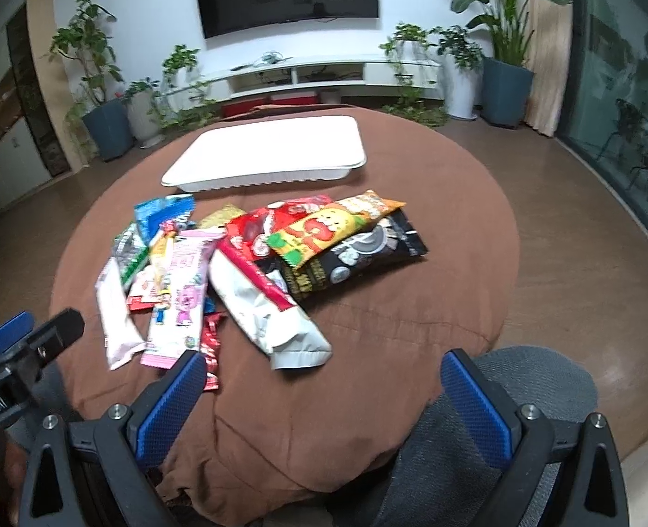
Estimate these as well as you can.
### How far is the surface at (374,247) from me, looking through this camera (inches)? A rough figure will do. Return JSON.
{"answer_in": 8}

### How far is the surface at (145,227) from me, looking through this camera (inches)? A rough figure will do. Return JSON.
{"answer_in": 11}

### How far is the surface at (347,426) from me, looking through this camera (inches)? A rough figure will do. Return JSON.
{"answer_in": 6}

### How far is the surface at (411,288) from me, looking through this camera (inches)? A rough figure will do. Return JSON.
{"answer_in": 9}

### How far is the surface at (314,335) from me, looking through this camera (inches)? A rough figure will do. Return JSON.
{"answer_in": 7}

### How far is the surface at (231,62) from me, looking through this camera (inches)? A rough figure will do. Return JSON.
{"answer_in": 70}

